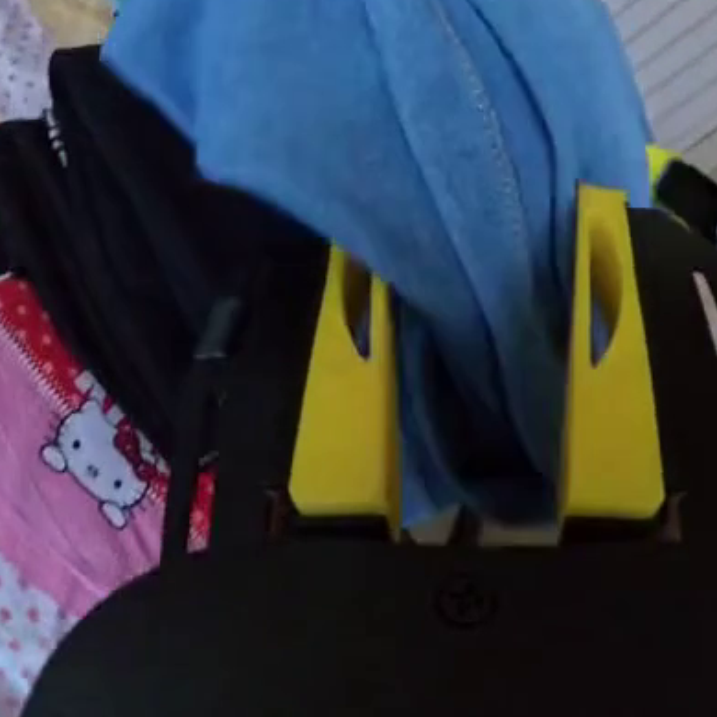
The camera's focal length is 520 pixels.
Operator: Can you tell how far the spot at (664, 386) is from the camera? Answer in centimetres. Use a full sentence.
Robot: Measured from the camera, the spot at (664, 386) is 7.2 cm away.
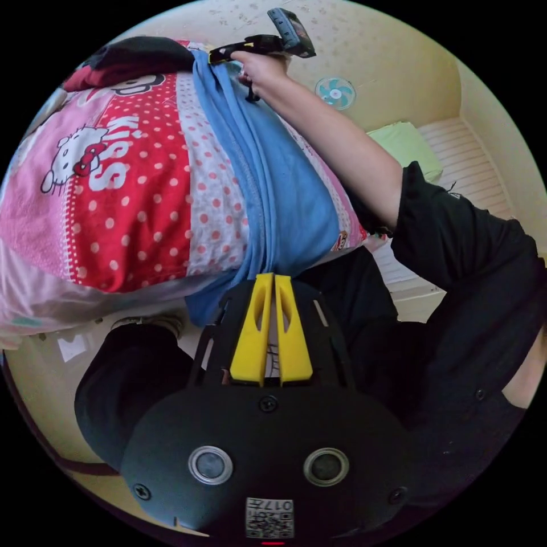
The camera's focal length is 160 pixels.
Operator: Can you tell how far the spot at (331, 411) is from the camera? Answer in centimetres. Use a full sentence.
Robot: Measured from the camera, the spot at (331, 411) is 4.2 cm away.
